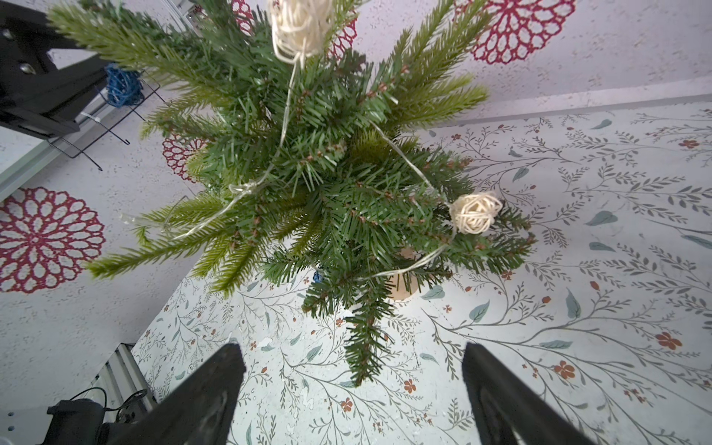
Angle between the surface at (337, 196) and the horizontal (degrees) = 34
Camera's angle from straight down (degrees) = 46
